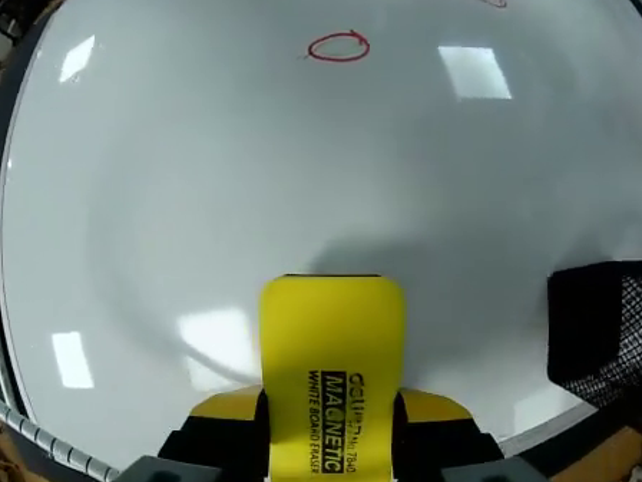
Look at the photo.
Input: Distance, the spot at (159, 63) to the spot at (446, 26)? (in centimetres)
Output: 20.2 centimetres
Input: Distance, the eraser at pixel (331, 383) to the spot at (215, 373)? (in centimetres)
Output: 9.1 centimetres
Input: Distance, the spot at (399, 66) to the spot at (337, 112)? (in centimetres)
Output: 5.1 centimetres
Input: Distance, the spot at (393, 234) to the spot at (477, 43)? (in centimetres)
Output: 15.2 centimetres
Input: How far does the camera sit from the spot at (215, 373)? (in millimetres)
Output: 148 millimetres
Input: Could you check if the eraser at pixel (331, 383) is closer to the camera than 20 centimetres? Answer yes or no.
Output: yes
